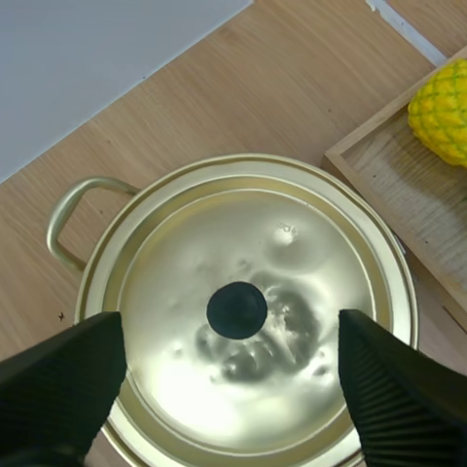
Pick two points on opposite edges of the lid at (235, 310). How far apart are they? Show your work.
Actual size ≈ 17.0 cm
Endpoints: (79, 310), (415, 310)
Size in the image = 415 - 79 = 336 px
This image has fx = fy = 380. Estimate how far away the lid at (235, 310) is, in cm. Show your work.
Distance = focal length * actual size / size in the image = 380 * 17.0 / 336 = 19.2 cm
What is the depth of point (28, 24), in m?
0.32
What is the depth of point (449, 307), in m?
0.25
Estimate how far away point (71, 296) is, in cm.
27.0
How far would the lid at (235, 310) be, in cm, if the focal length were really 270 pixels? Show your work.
Distance = focal length * actual size / size in the image = 270 * 17.0 / 336 = 13.7 cm
